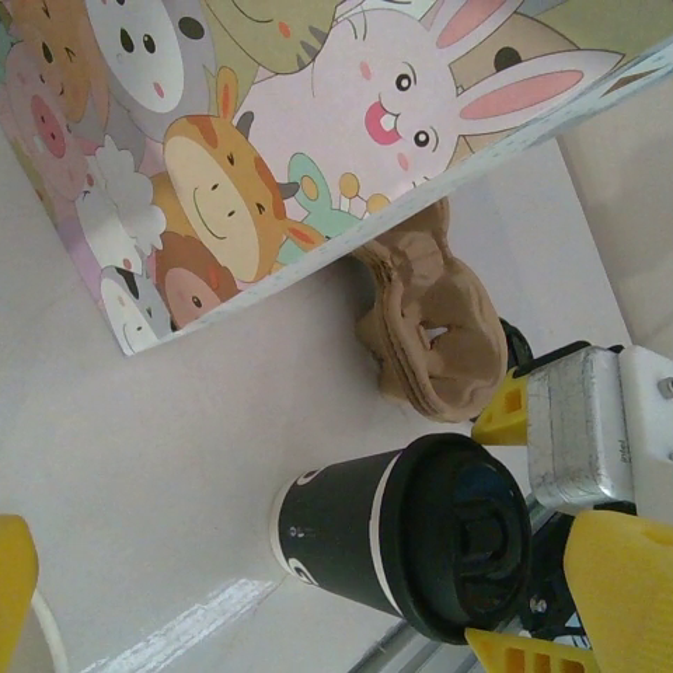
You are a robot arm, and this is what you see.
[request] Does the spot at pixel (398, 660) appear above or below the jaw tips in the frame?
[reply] below
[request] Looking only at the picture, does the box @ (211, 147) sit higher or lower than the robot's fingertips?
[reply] higher
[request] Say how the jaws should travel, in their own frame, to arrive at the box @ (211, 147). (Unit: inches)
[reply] 1.1in left, 2.0in up and 4.5in forward
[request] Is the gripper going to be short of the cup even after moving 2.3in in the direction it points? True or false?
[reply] true
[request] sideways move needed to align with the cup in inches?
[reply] 1.9in right
